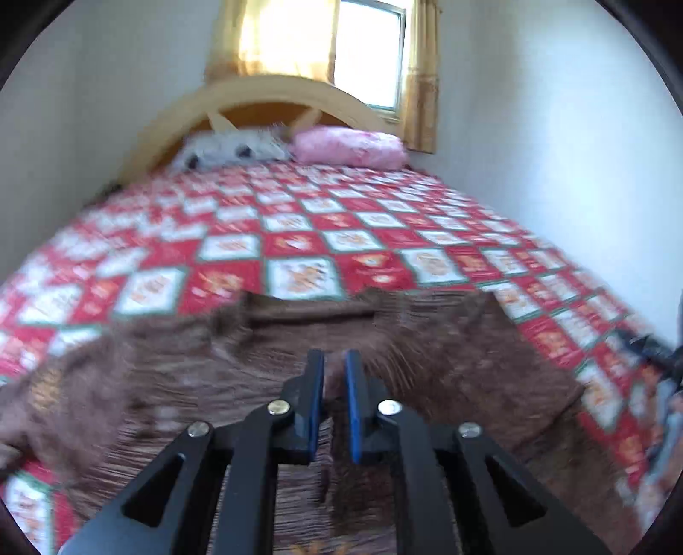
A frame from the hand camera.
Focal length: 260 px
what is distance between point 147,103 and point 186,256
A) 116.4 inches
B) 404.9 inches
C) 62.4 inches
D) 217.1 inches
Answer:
C
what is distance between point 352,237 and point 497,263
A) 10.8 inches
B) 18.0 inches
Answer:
A
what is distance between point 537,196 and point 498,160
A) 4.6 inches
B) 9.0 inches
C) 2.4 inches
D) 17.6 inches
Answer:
D
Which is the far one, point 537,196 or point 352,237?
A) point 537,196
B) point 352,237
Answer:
A
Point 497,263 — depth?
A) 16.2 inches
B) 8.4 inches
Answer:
A
